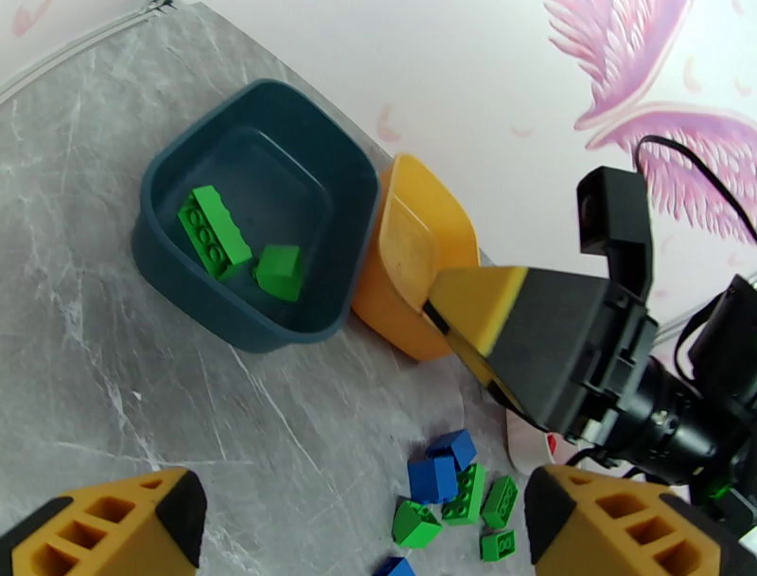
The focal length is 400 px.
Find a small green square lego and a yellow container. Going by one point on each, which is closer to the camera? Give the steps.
Small green square lego: at (277, 273), depth ≈ 29.1 cm
Yellow container: at (424, 235), depth ≈ 54.1 cm
Depths: 29.1 < 54.1
Answer: small green square lego
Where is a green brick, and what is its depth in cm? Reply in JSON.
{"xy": [416, 527], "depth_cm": 28.3}
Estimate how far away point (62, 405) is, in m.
0.163
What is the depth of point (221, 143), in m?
0.328
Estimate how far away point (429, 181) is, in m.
0.502
